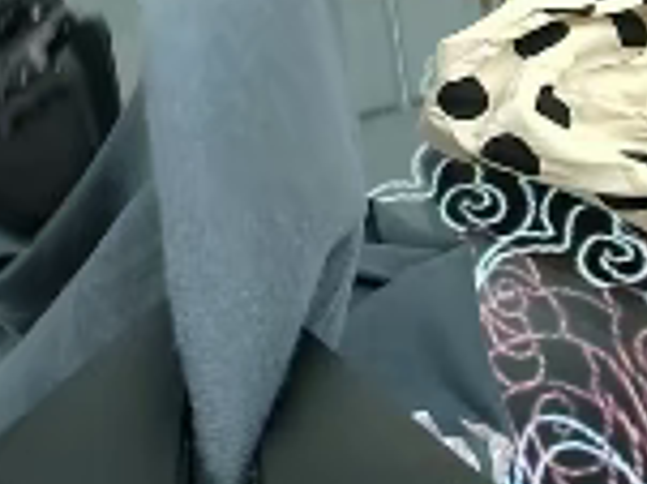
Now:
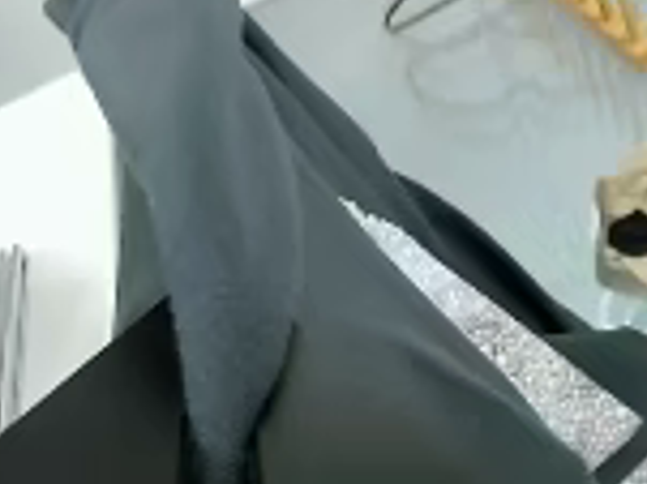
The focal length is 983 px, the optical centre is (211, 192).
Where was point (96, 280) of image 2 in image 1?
out of view
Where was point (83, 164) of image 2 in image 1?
out of view
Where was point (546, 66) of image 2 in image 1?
out of view
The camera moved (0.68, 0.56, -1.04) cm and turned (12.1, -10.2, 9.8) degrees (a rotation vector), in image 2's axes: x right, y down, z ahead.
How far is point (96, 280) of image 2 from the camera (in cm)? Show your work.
In image 1: out of view, so can't triangulate
Estimated depth ≈ 77.6 cm
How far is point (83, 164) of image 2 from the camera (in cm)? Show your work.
In image 1: out of view, so can't triangulate
Estimated depth ≈ 95.3 cm
